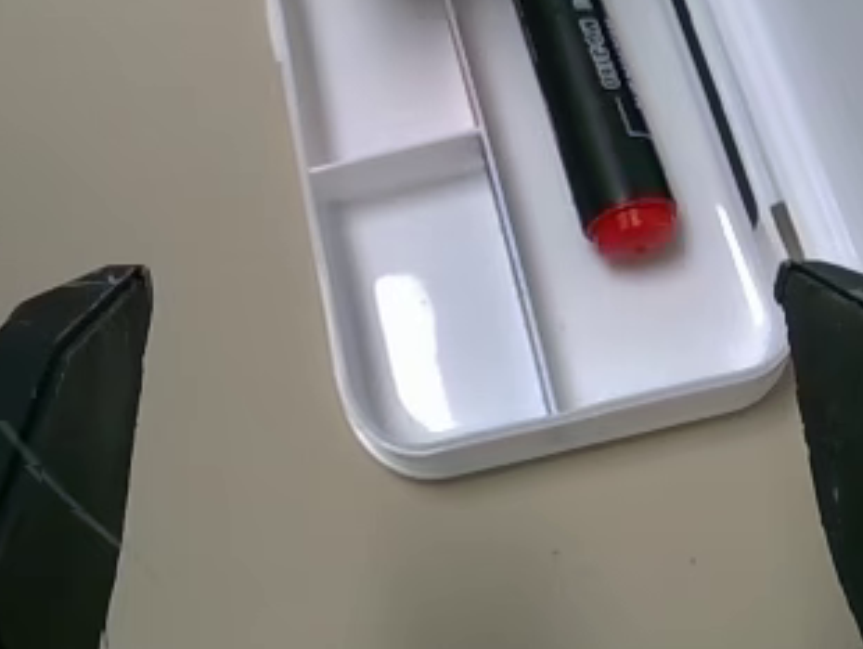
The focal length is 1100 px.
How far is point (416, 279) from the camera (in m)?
0.220
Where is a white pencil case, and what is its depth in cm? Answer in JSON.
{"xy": [441, 321], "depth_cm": 21.6}
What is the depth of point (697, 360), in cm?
20.1
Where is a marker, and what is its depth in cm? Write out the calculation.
Location: (572, 34)
Edge pixels: (522, 30), (599, 4)
Span in pixels = sqrt((599 - 522)**2 + (30 - 4)**2) = 81 px
Real span ~ 1.6 cm
Distance = focal length * real span / span in pixels = 1100 * 1.6 / 81 = 21.7 cm
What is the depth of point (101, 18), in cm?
26.4
